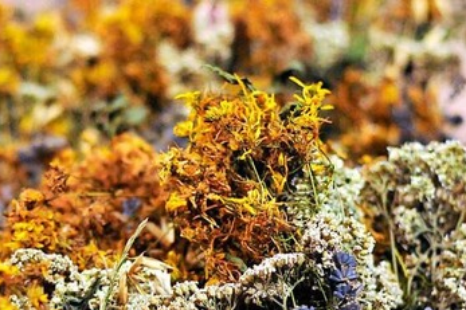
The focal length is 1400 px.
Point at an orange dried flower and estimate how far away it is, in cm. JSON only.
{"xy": [239, 172], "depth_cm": 42.8}
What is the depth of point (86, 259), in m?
0.457
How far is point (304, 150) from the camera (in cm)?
41.7
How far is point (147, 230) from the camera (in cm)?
47.2
